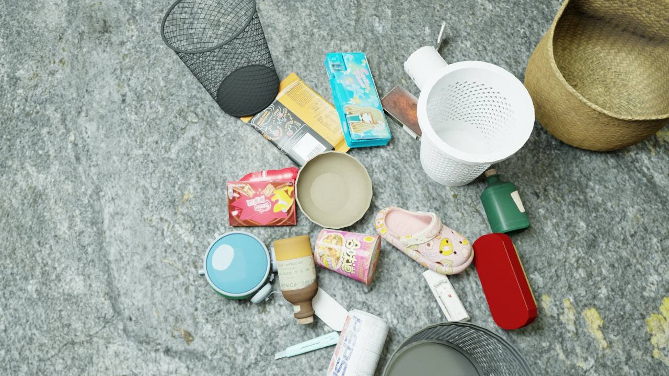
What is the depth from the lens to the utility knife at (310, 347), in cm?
87.7
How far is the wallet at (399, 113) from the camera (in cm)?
102.9
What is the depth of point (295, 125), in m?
1.00
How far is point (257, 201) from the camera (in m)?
0.94
